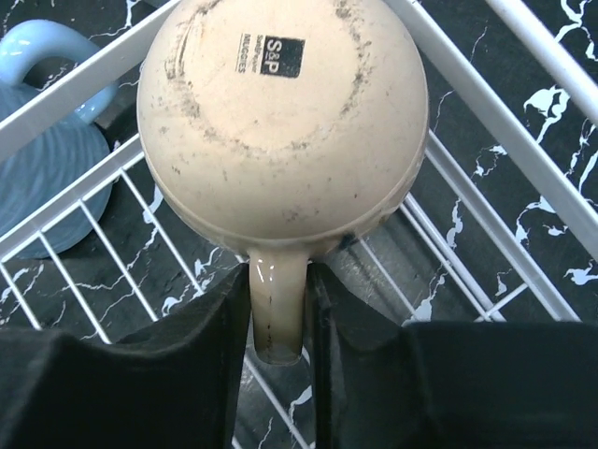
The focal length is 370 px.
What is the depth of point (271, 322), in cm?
12.1
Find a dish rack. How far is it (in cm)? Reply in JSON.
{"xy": [123, 53], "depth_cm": 13.1}
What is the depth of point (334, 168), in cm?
9.9
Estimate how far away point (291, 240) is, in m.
0.107
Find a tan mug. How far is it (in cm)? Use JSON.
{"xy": [283, 109], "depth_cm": 9.8}
